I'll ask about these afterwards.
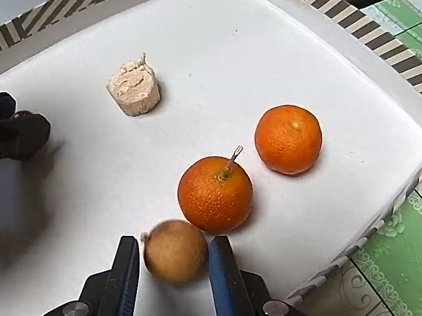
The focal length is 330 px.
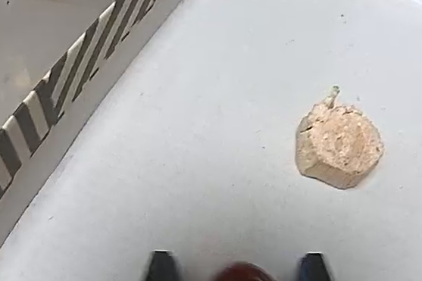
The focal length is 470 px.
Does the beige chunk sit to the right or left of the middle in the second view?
right
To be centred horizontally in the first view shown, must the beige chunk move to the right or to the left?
right
